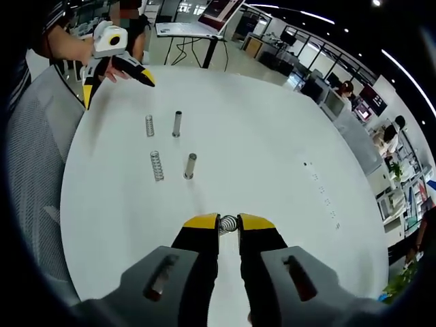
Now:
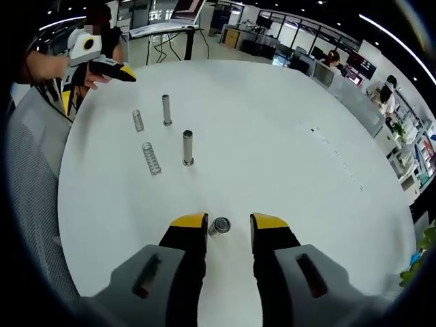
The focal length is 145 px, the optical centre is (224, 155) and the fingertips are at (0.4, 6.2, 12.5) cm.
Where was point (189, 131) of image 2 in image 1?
[194, 155]
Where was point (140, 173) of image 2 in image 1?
[144, 177]
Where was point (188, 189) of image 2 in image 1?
[184, 199]
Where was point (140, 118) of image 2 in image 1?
[152, 124]
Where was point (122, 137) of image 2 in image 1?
[133, 139]
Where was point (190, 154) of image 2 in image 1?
[191, 170]
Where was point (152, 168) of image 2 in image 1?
[156, 174]
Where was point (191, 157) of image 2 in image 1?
[192, 172]
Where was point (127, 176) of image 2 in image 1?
[133, 177]
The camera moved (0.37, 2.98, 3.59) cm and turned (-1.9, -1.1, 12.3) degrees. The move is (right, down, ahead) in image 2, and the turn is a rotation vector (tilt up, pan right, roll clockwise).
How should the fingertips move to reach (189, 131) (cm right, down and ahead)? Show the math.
Match in image 1: (194, 155)
Lens distortion: small
With the camera's turn undone = (194, 155) rotated by (1.9, 1.1, -12.3) degrees = (197, 156)
Parallax in y = 156 − 131 = 25 px
Pixels from centre = 156 − 155 = 1 px
Depth = (focal length × move down − pixels from centre × move ahead) ÷ parallax = (145 × 2.98 − 1 × 3.59) ÷ 25 = (432.1 − 3.59) ÷ 25 = 428.51 ÷ 25 = 17.1 cm
Right of the camera ≈ -4.3 cm
Down from the camera ≈ -2.9 cm
From the fingertips = (right, down, depth) − fingertips = (-4.3, -2.9, 17.1) − (0.4, 6.2, 12.5) = (-4.7, -9.1, 4.6) cm
Would the fingertips close on that exact spot? no
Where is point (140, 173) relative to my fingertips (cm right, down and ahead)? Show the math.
Match in image 1: (144, 177)
Lens distortion: too large to triangulate
Depth ≈ 18.2 cm
Right of the camera ≈ -12.0 cm
Down from the camera ≈ 2.6 cm
From the fingertips = (right, down, depth) − fingertips = (-12.0, 2.6, 18.2) − (0.4, 6.2, 12.5) = (-12.4, -3.6, 5.7) cm
Would the fingertips close on that exact spot? no
